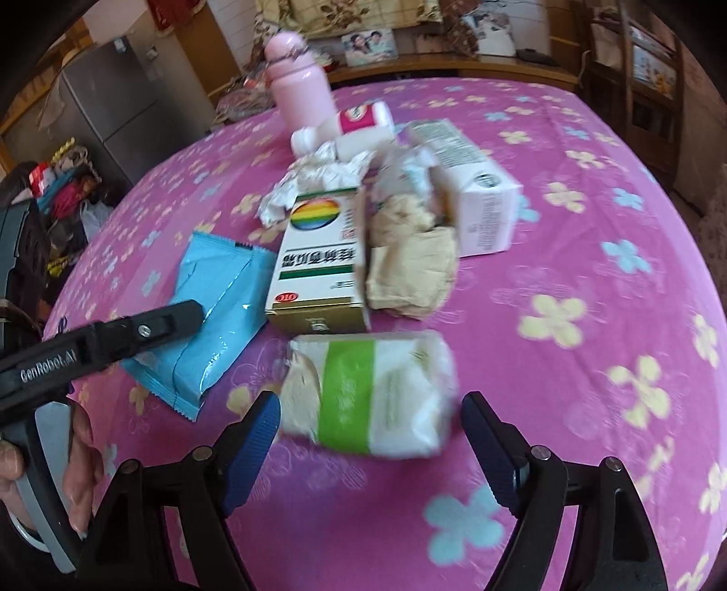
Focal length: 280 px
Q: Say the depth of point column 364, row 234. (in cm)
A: 15.4 cm
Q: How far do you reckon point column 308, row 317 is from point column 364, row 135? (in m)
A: 0.194 m
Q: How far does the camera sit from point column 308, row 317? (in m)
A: 0.137 m
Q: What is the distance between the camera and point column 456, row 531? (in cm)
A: 9.2 cm
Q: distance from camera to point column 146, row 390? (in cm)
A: 17.4 cm
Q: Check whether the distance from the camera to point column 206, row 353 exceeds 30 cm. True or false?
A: False
